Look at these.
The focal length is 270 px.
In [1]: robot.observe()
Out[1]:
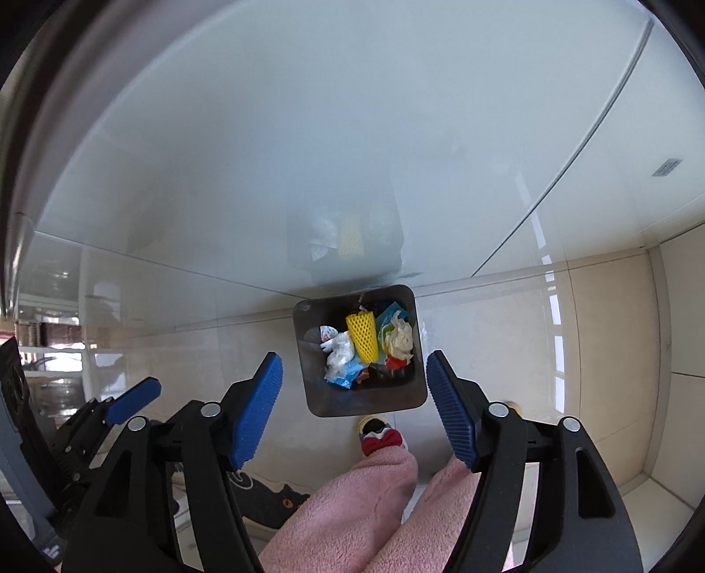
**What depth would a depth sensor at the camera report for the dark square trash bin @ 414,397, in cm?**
Around 40.8 cm.

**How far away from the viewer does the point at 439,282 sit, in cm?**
The depth is 64.2 cm.

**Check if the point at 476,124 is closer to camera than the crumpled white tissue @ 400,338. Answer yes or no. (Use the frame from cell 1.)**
Yes.

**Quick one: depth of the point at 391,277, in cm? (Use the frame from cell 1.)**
Maybe 48.1 cm.

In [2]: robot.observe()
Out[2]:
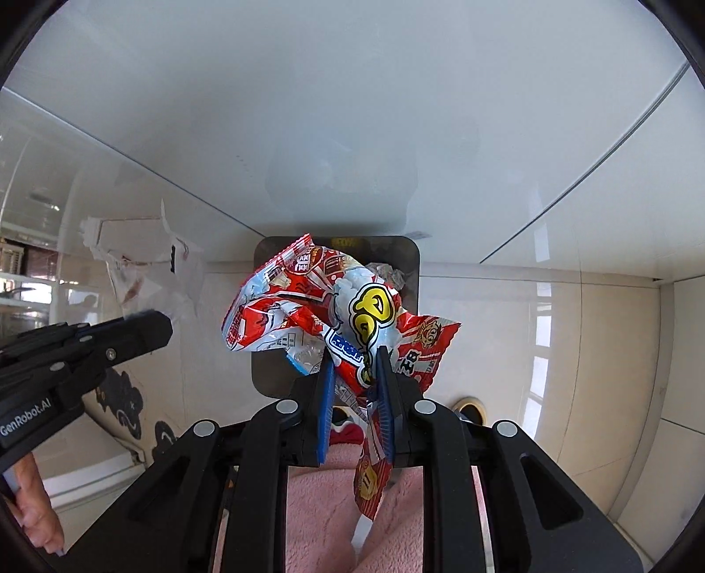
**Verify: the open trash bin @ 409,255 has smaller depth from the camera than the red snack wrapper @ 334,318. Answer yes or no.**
No.

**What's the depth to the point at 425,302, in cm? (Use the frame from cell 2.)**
The camera is 59.1 cm from the point at 425,302.

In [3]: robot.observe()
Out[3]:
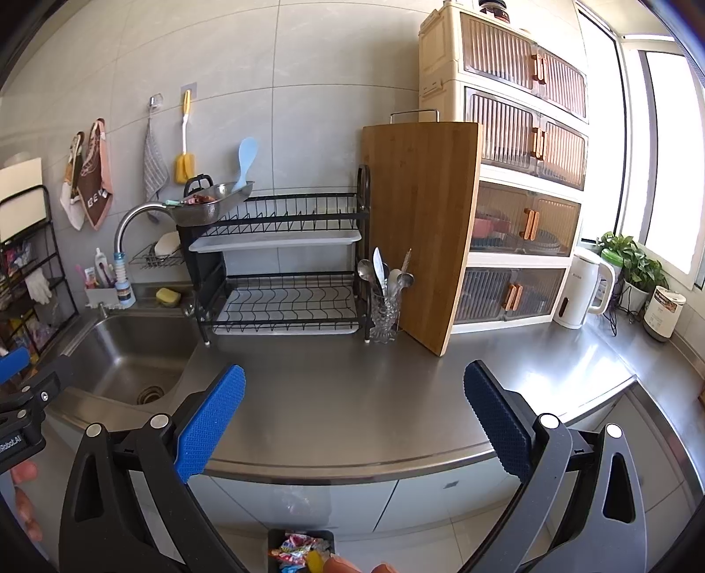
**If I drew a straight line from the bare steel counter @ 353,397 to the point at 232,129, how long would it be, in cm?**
roughly 73.0 cm

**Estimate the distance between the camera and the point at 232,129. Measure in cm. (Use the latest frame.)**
That's 59.5 cm.

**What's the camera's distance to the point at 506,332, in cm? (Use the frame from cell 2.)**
55.3 cm or so.

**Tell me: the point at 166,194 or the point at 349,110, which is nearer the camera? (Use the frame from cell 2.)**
I'd say the point at 349,110.

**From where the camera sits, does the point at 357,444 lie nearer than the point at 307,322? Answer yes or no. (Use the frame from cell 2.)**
No.

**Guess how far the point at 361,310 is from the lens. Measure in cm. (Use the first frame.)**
The point at 361,310 sits about 50.2 cm away.

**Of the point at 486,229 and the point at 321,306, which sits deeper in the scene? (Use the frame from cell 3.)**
It's the point at 321,306.

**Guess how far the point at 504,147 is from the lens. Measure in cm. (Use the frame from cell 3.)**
45.4 cm.

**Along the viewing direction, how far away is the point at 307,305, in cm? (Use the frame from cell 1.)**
The camera is 44.5 cm from the point at 307,305.

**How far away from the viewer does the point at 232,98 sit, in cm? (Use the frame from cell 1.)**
Somewhere near 7.0 cm.

